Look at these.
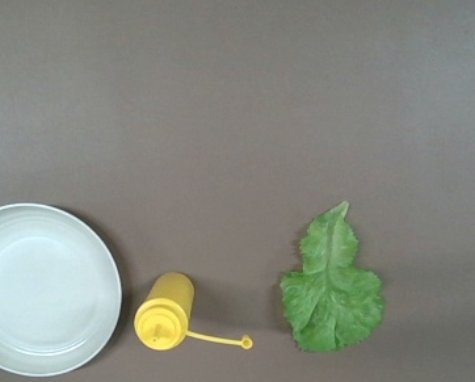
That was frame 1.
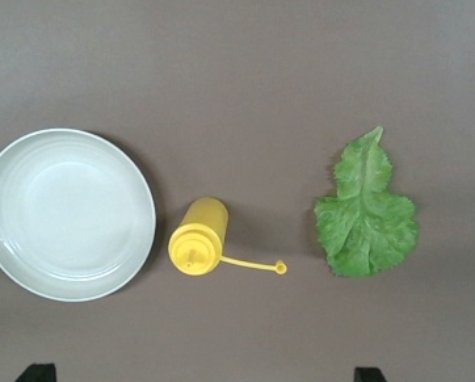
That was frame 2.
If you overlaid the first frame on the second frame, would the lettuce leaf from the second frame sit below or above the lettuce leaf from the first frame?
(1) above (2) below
1
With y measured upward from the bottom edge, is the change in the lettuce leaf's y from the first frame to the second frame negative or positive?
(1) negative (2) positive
2
